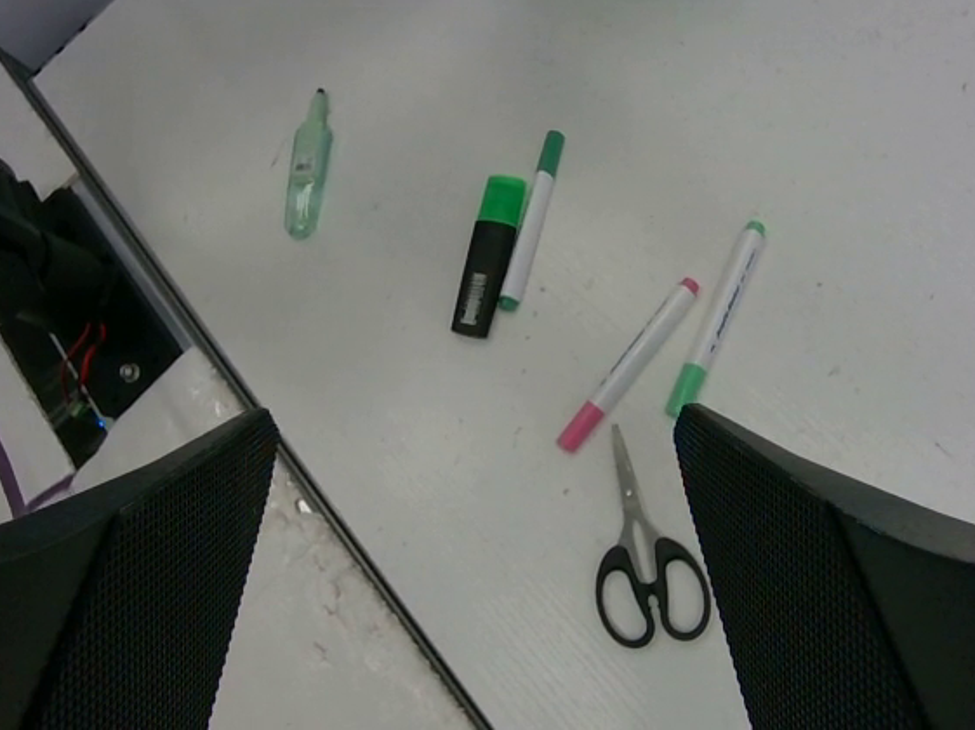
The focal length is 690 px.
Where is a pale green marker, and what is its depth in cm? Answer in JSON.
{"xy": [748, 251], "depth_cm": 39.1}
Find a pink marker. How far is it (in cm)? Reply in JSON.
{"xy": [669, 313], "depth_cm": 39.4}
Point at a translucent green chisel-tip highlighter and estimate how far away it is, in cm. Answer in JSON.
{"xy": [315, 138], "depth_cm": 49.3}
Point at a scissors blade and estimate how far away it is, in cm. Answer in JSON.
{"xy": [628, 482], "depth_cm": 38.1}
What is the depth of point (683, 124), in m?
0.431
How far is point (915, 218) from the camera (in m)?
0.379
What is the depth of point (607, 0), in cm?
47.1
